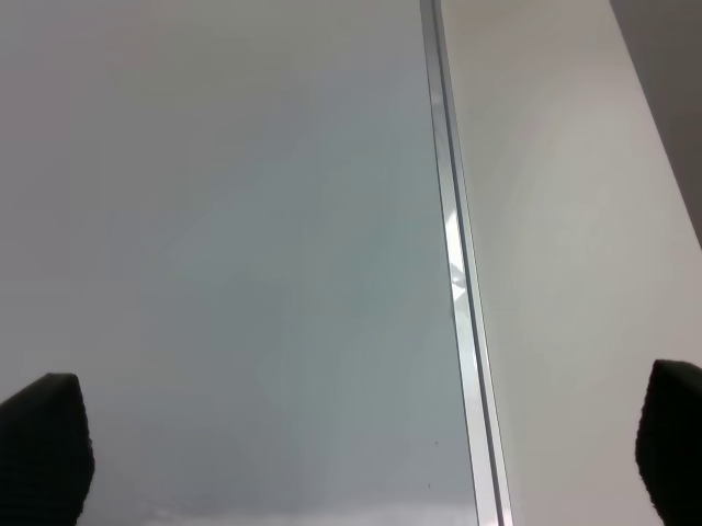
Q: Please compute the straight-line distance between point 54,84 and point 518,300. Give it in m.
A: 0.43 metres
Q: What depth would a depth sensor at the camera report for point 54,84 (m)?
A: 0.57 metres
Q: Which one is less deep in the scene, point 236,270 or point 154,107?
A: point 236,270
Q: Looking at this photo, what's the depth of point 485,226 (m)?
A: 0.50 metres
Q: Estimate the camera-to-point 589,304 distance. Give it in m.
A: 0.46 metres
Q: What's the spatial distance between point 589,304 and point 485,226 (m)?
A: 0.10 metres
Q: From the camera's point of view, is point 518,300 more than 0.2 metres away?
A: yes
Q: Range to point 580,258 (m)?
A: 0.49 metres
